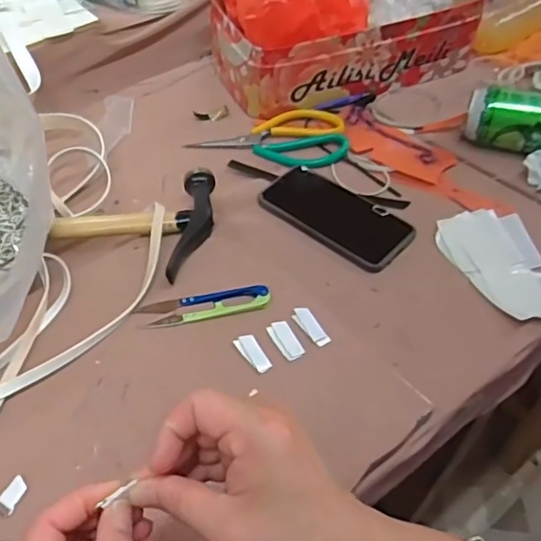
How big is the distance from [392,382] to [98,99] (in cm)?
53.7

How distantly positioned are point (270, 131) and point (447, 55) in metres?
0.254

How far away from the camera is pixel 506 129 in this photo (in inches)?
26.90

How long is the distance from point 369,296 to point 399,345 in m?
0.057

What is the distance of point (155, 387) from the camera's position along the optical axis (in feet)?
1.551

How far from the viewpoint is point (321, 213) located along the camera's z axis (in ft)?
2.122

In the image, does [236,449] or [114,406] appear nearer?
[236,449]

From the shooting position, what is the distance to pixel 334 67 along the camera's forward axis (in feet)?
2.402

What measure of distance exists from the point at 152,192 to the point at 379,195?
0.252m

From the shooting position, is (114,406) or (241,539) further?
(114,406)

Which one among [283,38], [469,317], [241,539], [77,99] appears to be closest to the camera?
[241,539]

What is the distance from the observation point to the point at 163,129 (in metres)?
0.735

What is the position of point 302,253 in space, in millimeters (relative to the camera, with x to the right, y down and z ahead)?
(26, -19, 605)

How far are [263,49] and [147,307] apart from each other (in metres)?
0.348

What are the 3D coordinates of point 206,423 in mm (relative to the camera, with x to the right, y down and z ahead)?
(-33, 72, 280)

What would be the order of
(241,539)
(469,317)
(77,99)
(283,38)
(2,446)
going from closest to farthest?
(241,539)
(2,446)
(469,317)
(283,38)
(77,99)

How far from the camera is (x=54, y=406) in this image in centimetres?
45.5

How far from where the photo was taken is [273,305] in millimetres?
535

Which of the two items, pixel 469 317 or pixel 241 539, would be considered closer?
pixel 241 539

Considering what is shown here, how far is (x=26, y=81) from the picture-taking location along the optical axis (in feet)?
2.231

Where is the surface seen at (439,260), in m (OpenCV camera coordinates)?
(0.157, -0.012, 0.612)

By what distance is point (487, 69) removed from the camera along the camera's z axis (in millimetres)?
759

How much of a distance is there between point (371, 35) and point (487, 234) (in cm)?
27.2
